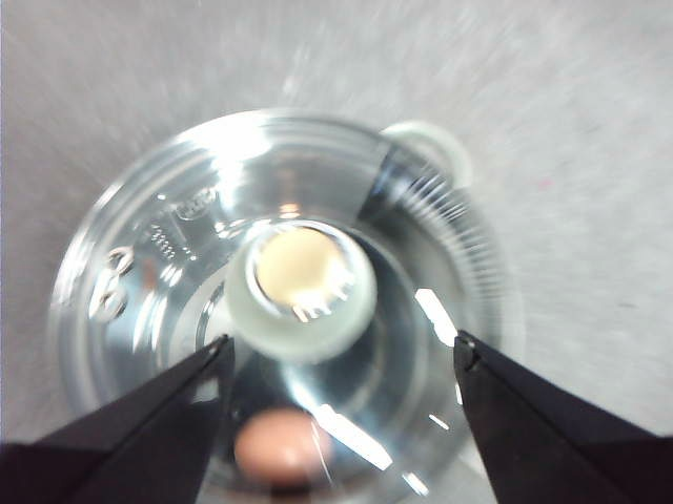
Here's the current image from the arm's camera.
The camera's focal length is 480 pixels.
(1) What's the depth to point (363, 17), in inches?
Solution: about 20.7 inches
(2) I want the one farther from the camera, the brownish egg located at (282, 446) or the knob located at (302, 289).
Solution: the brownish egg
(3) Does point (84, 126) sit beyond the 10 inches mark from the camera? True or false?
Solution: true
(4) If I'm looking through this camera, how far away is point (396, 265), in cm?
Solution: about 34.6 centimeters
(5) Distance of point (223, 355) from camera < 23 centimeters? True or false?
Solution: true
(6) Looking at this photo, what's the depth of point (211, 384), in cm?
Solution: about 11.2 centimeters
